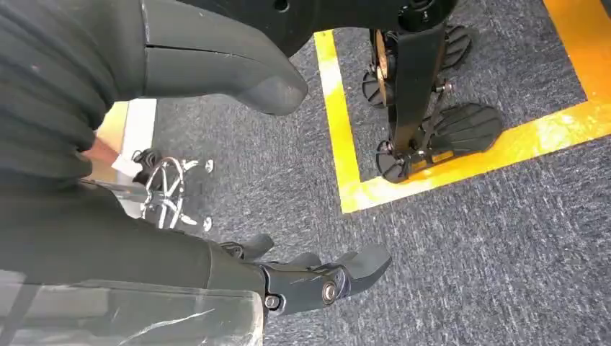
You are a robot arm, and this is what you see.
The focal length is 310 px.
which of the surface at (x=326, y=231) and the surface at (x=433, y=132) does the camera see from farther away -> The surface at (x=326, y=231).
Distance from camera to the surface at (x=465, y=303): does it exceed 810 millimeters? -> No.
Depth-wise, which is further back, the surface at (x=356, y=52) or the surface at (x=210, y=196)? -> The surface at (x=210, y=196).
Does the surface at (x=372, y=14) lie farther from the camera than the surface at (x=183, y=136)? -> No.
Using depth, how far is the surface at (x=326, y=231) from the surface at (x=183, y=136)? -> 824 millimeters.
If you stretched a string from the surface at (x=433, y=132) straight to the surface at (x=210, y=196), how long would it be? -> 763 millimeters.
